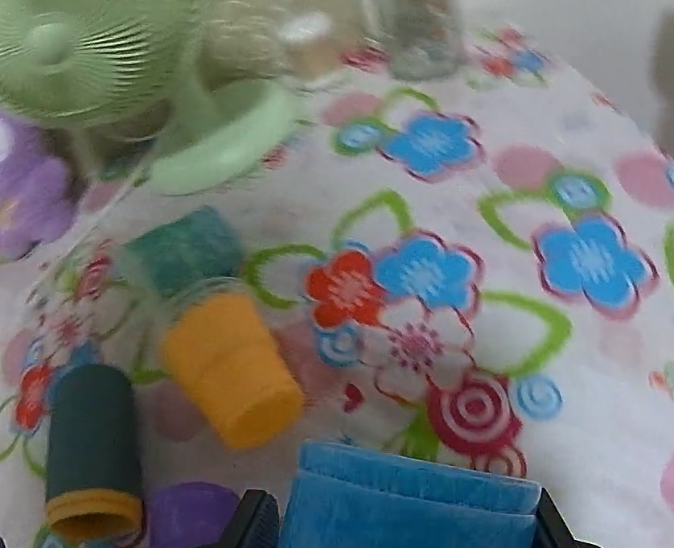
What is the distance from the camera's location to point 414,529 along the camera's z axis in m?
0.075

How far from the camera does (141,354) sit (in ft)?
1.194

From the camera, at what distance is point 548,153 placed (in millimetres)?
367

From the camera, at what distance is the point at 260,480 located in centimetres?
27.3

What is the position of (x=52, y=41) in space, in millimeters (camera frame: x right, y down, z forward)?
(-199, -172, 279)

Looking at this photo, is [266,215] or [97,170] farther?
[97,170]

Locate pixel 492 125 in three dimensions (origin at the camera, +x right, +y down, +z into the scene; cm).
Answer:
(13.0, -13.3, 40.5)

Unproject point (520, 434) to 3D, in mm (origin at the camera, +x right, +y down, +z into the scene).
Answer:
(99, 85, 243)

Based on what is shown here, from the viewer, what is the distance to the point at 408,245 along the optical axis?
0.346m

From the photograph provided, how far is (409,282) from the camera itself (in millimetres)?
326

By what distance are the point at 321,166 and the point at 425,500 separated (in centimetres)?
37.7

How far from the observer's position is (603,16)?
0.579m

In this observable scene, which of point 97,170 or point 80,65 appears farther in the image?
point 97,170

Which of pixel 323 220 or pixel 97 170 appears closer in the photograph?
pixel 323 220

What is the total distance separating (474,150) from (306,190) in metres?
0.142

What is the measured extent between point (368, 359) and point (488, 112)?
260 mm

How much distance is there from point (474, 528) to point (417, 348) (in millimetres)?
220

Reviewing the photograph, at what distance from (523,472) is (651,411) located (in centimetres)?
8.3

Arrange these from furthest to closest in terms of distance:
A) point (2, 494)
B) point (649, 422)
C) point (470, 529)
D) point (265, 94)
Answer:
point (265, 94)
point (2, 494)
point (649, 422)
point (470, 529)

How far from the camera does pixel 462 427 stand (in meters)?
0.256

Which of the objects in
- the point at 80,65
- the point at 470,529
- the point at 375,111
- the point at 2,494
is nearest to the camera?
the point at 470,529

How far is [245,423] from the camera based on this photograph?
0.842 ft

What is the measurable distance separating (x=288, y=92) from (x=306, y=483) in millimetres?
484
